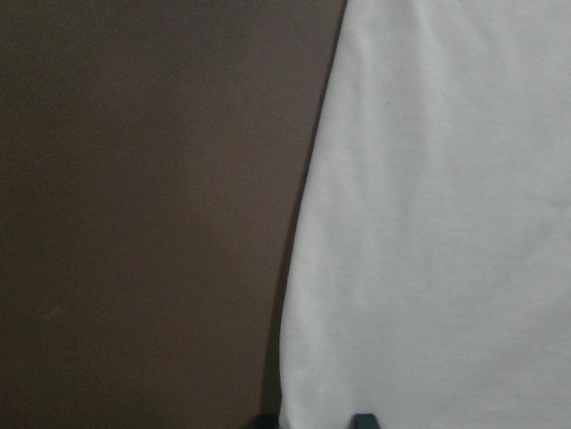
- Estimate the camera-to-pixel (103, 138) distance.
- Maybe 19.1 centimeters.
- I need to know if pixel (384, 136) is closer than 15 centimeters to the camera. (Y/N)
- N
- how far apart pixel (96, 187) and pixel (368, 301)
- Close to 13.6 centimeters.
